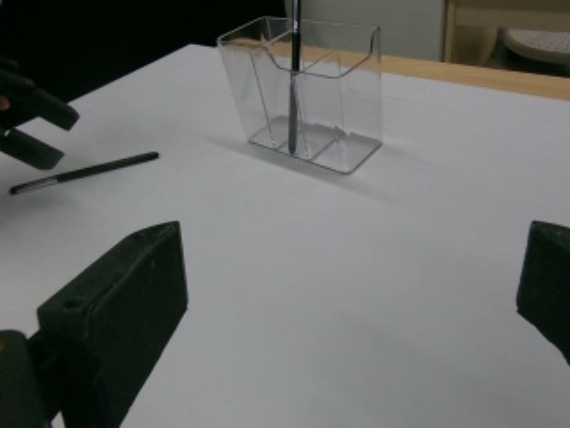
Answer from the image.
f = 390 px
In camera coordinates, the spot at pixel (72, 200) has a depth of 37.3 centimeters.
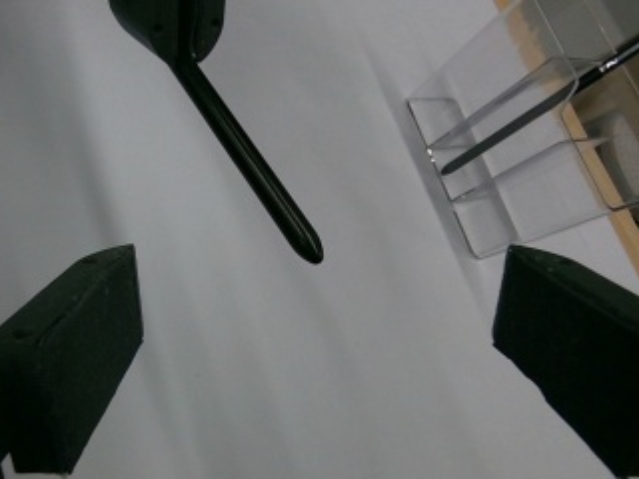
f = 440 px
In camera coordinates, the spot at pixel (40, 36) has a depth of 19.7 centimeters.
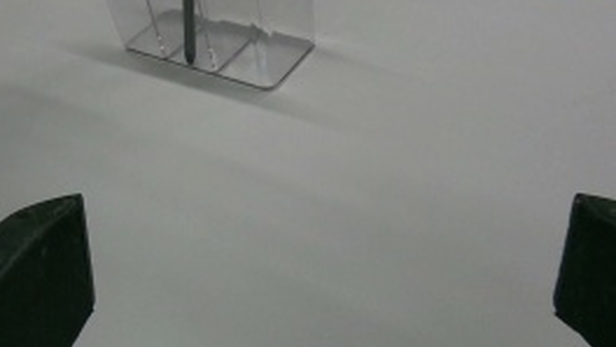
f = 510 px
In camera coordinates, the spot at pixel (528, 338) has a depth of 19.6 centimeters.
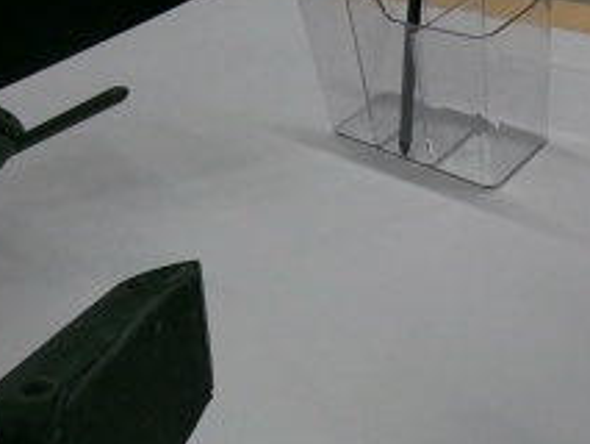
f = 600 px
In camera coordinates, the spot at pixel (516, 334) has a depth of 23.5 centimeters.
